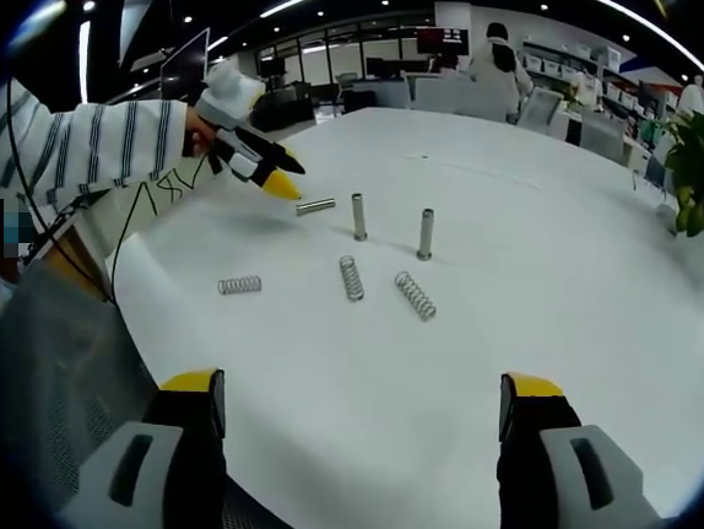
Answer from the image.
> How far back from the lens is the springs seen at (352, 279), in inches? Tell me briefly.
Relative to the camera, the springs seen at (352, 279) sits at a depth of 10.3in.
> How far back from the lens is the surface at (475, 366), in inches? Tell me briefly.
Relative to the camera, the surface at (475, 366) sits at a depth of 7.1in.
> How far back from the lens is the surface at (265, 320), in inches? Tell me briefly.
Relative to the camera, the surface at (265, 320) sits at a depth of 9.4in.
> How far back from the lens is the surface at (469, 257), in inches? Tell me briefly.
Relative to the camera, the surface at (469, 257) sits at a depth of 10.8in.
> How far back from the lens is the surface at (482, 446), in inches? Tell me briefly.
Relative to the camera, the surface at (482, 446) sits at a depth of 5.2in.
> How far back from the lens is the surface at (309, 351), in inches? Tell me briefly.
Relative to the camera, the surface at (309, 351) sits at a depth of 8.3in.
